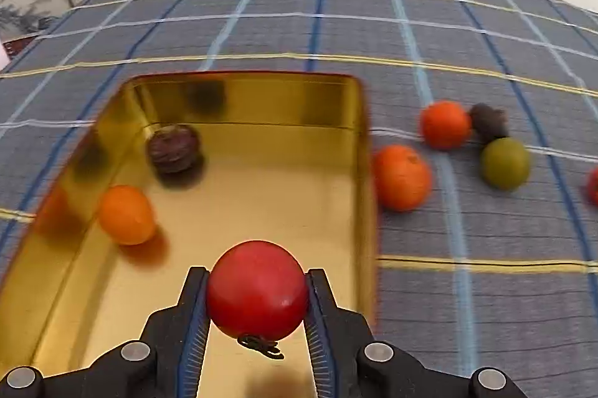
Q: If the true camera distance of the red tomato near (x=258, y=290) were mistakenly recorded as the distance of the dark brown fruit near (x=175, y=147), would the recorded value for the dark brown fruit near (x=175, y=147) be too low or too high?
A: too low
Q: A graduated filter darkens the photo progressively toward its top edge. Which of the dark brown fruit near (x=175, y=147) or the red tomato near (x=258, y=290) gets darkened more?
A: the dark brown fruit
